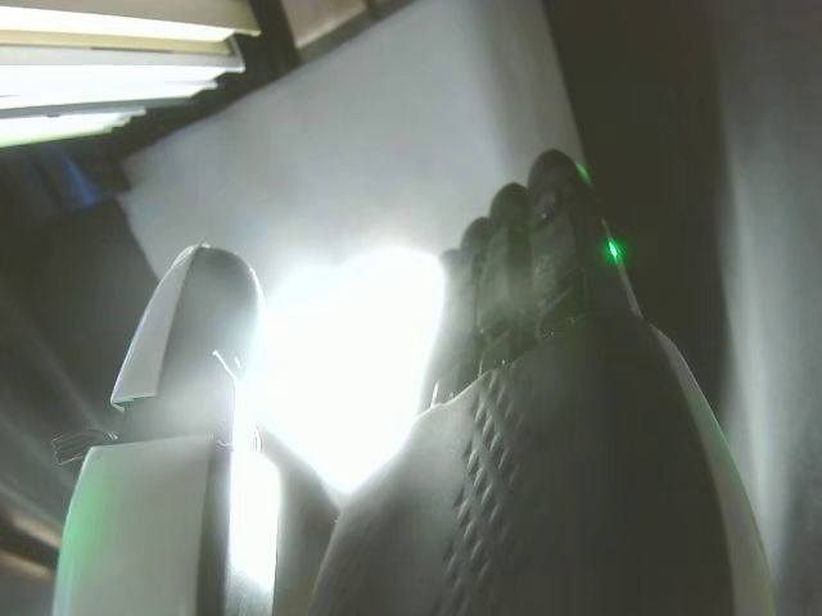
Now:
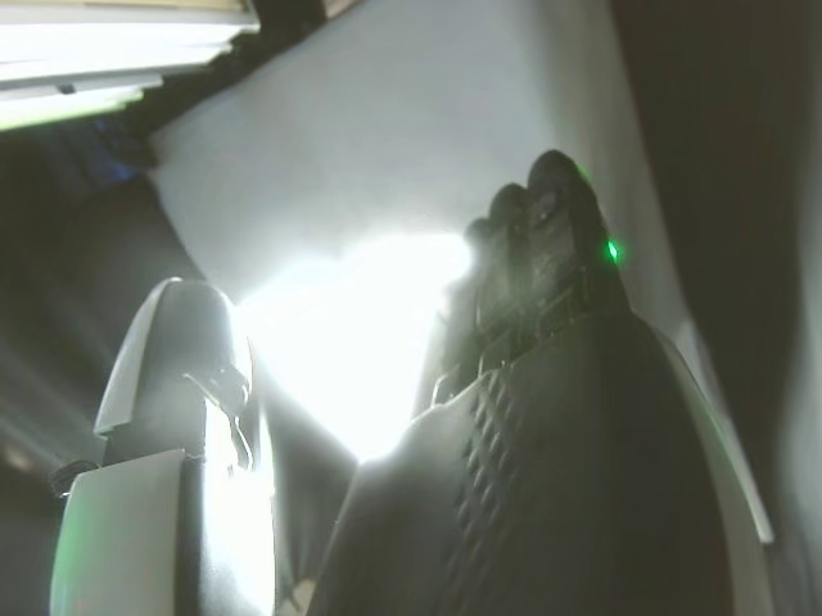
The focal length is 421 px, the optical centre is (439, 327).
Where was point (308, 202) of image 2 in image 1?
[282, 226]
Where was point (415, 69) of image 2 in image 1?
[386, 109]
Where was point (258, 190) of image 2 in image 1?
[232, 214]
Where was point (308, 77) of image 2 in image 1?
[285, 111]
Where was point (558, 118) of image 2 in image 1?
[514, 156]
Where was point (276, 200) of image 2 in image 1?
[250, 225]
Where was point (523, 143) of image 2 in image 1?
[484, 177]
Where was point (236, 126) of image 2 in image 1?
[212, 153]
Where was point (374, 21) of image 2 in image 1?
[348, 64]
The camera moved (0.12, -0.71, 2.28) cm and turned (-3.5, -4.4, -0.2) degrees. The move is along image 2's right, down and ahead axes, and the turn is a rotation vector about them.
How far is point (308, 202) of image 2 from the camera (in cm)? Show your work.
Match in image 1: (282, 226)
Lens distortion: small
Corrected for the turn = (282, 226) rotated by (3.5, 4.4, 0.2) degrees = (316, 201)
Disparity in x = 316 - 308 = 8 px, too small to triangulate
Estimated depth ≈ 45.9 cm
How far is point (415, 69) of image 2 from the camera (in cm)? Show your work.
Match in image 1: (386, 109)
Lens distortion: small
Corrected for the turn = (386, 109) rotated by (3.5, 4.4, 0.2) degrees = (418, 77)
Disparity in y = 77 - 69 = 8 px, too small to triangulate
Estimated depth ≈ 34.8 cm
